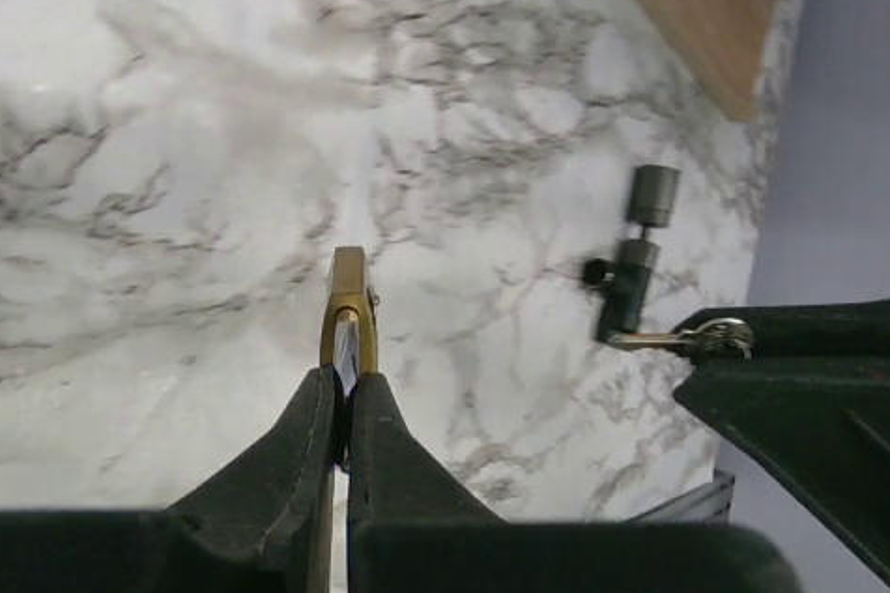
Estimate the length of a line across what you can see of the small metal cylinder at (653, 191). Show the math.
True span: about 4.2 cm
Edges: (645, 227), (659, 167)
Apparent span = sqrt((659 - 645)^2 + (227 - 167)^2) = 62 px
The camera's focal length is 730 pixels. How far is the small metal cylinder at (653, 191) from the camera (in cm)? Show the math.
Depth = focal length * true span / apparent span = 730 * 4.2 / 62 = 49.5 cm
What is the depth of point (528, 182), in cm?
41.2
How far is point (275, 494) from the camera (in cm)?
8.5
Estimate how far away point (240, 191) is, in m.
0.269
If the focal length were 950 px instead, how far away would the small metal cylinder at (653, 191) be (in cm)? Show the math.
Depth = focal length * true span / apparent span = 950 * 4.2 / 62 = 64.4 cm
